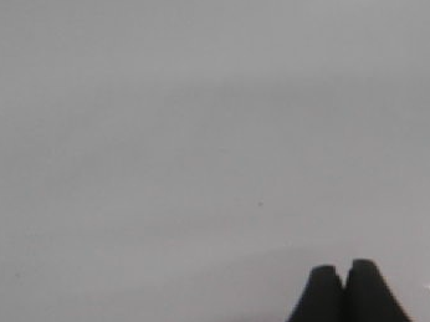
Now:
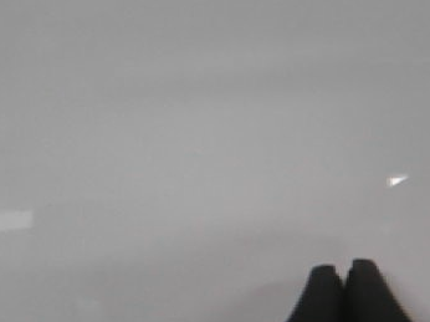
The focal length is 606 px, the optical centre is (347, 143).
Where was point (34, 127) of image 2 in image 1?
out of view
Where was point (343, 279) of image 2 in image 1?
on the gripper
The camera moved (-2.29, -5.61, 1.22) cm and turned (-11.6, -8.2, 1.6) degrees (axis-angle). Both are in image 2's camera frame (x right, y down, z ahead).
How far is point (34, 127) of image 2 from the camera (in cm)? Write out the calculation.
Match in image 1: out of view, so can't triangulate
Estimated depth ~ 15.5 cm
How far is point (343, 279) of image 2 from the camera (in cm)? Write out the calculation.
Match in image 1: it moves with the camera, so can't triangulate
Estimated depth ~ 11.1 cm
